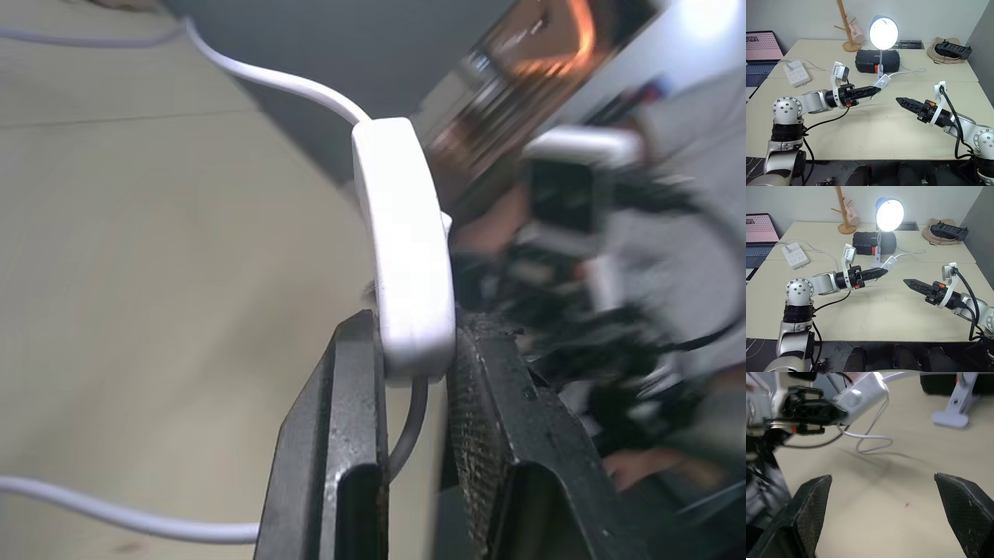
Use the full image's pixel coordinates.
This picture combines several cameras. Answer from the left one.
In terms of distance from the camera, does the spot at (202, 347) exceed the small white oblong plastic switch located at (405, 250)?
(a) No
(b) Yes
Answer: b
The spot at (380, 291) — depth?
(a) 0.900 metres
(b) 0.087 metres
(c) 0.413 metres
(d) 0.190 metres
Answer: b
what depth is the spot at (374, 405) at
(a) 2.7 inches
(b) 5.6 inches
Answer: a
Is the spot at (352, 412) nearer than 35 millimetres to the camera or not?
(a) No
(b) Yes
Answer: a
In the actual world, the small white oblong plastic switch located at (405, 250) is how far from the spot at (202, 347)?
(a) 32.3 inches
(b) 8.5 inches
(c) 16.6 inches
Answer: b
